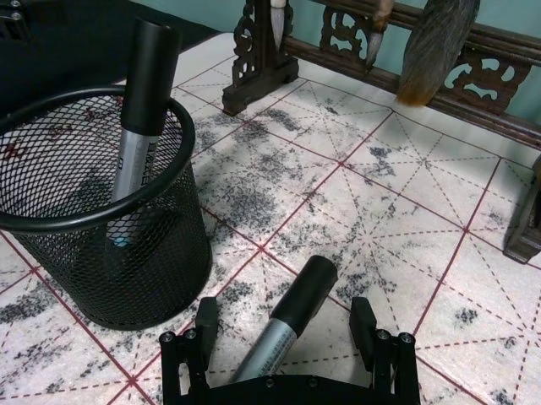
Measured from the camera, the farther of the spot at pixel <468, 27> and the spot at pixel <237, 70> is the spot at pixel <237, 70>.
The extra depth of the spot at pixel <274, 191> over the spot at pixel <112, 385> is 8.7 cm.
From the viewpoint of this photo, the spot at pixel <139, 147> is 14.9 cm away.
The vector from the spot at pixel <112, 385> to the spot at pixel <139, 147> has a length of 11.6 cm.
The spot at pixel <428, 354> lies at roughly 17.3 cm from the camera.
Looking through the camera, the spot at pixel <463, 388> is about 16.3 cm away.
